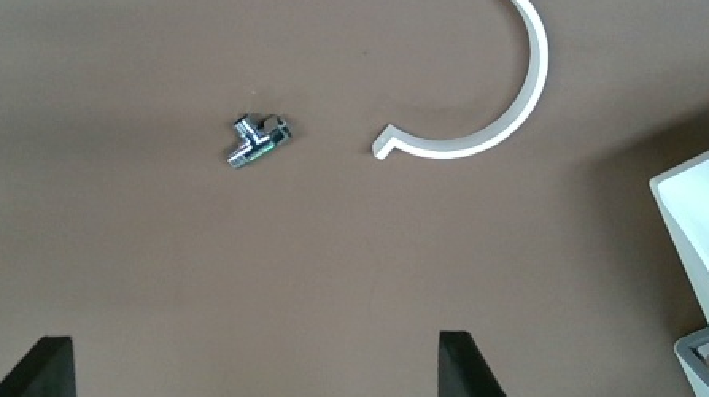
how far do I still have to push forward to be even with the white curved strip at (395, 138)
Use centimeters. 35.8 cm
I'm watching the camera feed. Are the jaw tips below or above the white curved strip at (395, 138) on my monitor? below
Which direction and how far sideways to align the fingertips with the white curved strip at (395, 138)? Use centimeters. 9.0 cm to the right
